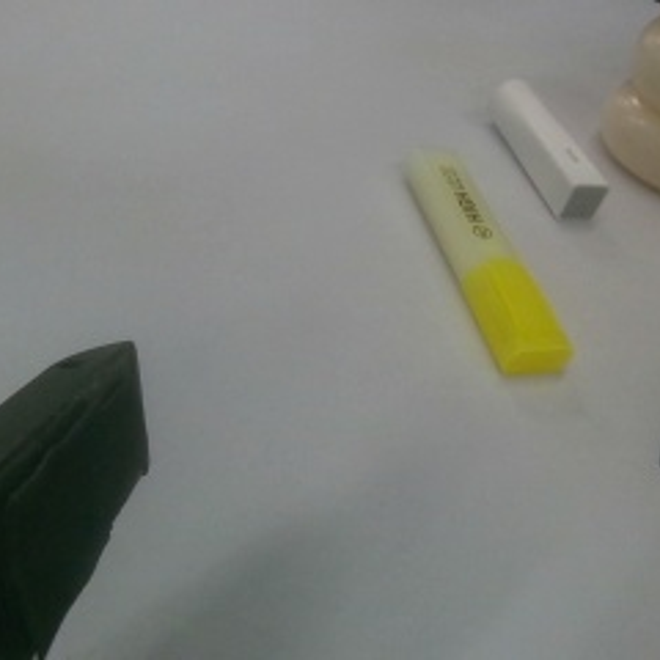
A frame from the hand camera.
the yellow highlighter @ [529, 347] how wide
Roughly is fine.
2 centimetres.
